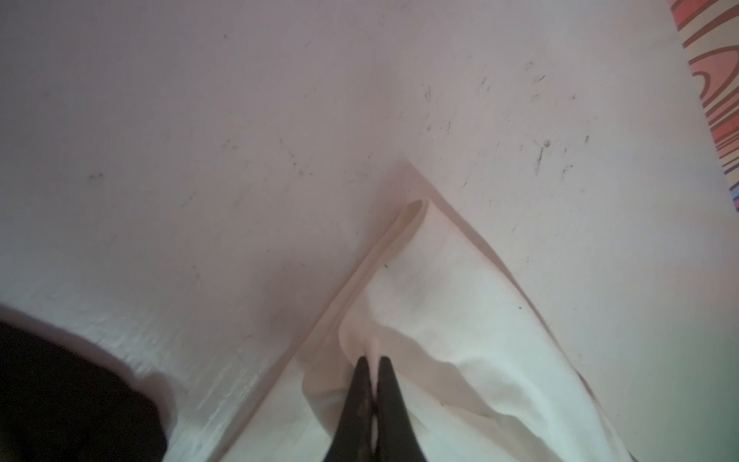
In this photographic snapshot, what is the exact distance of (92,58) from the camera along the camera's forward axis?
3.05 inches

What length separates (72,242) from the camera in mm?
77

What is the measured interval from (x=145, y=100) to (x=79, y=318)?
6.6cm

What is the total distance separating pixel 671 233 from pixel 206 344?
369 mm

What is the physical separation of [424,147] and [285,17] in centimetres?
7.6

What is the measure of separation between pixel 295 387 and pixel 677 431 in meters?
0.394

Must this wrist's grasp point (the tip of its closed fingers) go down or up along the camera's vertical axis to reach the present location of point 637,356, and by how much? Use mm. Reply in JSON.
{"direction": "down", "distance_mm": 52}

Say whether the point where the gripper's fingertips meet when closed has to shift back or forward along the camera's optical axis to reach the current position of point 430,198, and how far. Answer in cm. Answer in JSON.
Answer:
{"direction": "forward", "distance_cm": 3.4}

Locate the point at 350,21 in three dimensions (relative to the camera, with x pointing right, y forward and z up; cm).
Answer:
(-0.8, 10.9, 8.1)

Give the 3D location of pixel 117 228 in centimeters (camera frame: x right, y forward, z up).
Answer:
(-8.0, 8.1, 0.0)

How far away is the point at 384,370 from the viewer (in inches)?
3.32

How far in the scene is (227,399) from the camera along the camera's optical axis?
9.6 centimetres

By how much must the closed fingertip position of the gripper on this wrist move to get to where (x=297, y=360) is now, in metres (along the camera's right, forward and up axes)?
(-0.029, 0.011, 0.000)

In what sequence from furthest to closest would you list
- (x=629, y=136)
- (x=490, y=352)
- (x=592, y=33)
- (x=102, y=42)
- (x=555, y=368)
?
(x=629, y=136) > (x=592, y=33) > (x=555, y=368) > (x=490, y=352) > (x=102, y=42)

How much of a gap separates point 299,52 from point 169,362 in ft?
0.379

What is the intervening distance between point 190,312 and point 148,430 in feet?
0.109

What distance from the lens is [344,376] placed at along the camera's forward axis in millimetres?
108

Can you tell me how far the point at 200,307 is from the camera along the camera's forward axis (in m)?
0.091

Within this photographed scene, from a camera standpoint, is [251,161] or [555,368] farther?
[555,368]

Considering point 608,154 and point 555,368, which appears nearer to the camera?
point 555,368

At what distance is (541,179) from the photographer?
0.530ft

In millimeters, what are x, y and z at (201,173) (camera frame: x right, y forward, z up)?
(-59, 89, 17)

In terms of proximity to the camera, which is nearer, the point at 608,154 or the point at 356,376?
the point at 356,376

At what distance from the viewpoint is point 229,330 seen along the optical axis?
95 millimetres

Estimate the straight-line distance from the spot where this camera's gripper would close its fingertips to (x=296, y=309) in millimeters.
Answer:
37

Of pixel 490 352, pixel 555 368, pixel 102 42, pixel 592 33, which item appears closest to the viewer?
pixel 102 42

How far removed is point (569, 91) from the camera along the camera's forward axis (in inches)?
6.69
